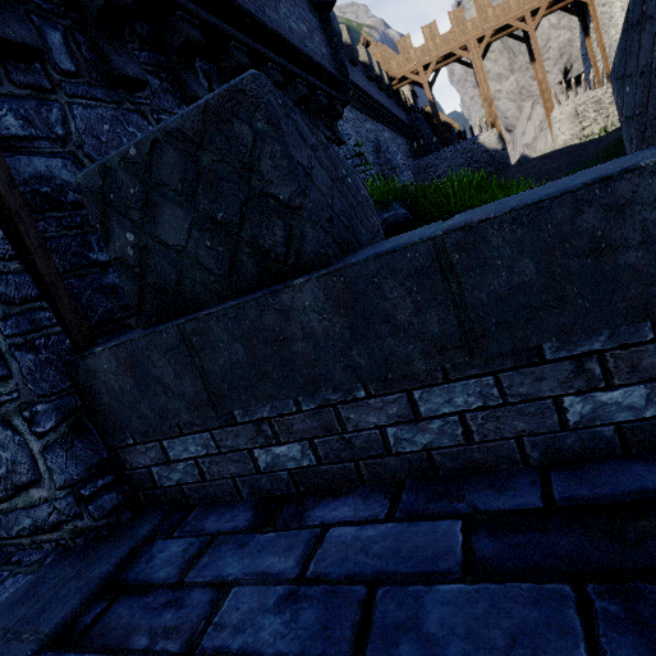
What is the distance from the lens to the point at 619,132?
19105 mm

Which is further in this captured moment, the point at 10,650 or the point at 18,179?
the point at 18,179

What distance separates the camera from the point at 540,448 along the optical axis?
167 centimetres

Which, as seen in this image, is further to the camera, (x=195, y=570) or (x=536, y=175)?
(x=536, y=175)

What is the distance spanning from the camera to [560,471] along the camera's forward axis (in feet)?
5.26

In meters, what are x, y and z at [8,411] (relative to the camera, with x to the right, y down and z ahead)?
(-1.72, 0.44, 2.34)

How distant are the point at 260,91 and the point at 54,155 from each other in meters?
2.01

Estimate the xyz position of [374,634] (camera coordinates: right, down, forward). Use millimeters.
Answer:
(146, 934, 1300)

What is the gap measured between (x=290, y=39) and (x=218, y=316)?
262 inches

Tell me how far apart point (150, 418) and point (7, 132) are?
215cm

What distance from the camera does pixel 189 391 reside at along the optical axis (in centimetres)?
224

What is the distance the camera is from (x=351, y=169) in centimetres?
275

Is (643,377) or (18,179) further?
(18,179)

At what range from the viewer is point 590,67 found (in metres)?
30.4

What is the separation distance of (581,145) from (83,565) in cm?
2847

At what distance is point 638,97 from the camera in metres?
1.99

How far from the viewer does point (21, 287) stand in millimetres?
2427

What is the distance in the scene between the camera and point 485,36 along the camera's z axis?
29.6 m

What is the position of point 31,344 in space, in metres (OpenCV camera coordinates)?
(-1.66, 0.09, 2.41)

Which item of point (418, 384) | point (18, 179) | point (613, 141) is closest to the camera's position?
point (418, 384)

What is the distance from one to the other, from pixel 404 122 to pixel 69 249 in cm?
3914

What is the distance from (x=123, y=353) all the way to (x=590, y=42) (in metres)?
39.8

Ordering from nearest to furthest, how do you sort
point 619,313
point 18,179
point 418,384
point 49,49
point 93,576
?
point 619,313, point 418,384, point 93,576, point 18,179, point 49,49
